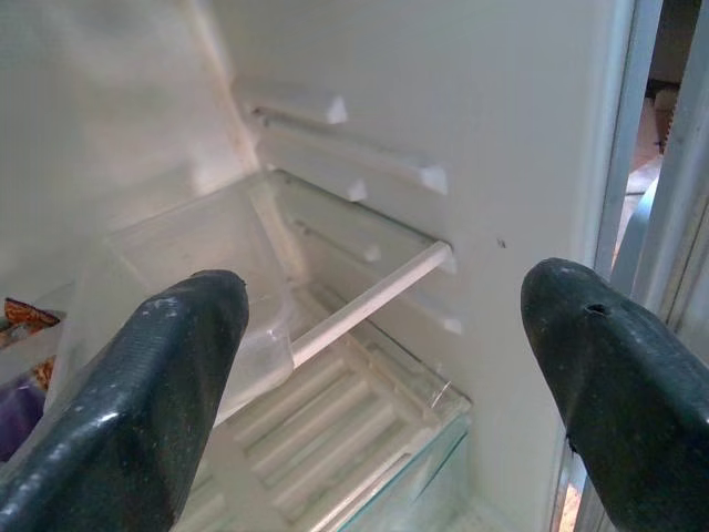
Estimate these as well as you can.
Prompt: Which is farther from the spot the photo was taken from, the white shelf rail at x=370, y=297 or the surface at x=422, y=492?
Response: the surface at x=422, y=492

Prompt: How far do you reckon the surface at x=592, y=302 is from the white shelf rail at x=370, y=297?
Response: 18.3 centimetres

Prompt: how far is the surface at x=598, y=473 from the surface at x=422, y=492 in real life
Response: 38.8 centimetres

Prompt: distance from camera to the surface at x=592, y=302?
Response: 7.6 centimetres

